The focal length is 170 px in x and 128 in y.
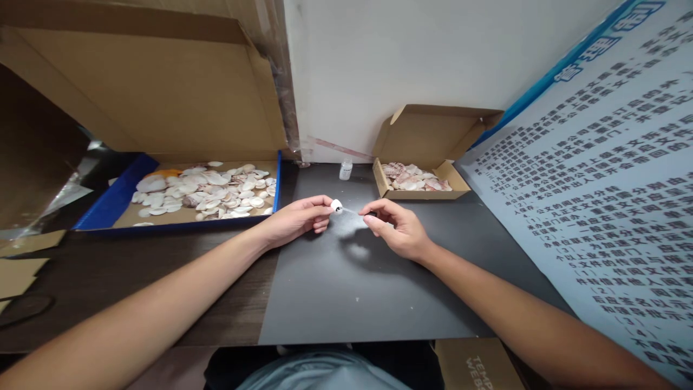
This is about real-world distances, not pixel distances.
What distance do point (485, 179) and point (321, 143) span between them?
37.0 centimetres

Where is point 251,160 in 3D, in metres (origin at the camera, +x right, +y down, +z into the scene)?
(-0.203, -0.097, 0.383)

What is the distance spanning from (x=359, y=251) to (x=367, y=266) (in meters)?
0.029

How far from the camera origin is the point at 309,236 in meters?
0.285

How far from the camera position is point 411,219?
0.217m

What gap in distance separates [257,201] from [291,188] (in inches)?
2.94

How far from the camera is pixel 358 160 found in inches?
15.96

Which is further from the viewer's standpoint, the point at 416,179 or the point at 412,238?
the point at 416,179

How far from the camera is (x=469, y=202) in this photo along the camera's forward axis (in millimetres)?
379

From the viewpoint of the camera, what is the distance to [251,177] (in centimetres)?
33.8

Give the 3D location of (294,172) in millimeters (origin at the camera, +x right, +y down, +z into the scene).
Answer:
(-107, -62, 390)

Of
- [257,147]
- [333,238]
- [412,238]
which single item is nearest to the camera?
[412,238]

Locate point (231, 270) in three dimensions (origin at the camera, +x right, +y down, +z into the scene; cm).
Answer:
(-13.4, 12.4, 20.7)

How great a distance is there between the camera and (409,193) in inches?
14.02

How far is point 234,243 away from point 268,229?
0.146 ft

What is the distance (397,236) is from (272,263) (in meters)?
0.189

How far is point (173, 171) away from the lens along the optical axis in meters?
0.344

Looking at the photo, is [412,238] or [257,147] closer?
[412,238]

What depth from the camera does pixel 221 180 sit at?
1.072ft

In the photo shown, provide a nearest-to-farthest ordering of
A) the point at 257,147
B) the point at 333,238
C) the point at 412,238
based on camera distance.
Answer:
1. the point at 412,238
2. the point at 333,238
3. the point at 257,147

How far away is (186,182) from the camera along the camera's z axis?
0.316m

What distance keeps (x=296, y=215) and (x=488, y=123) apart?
0.387 m
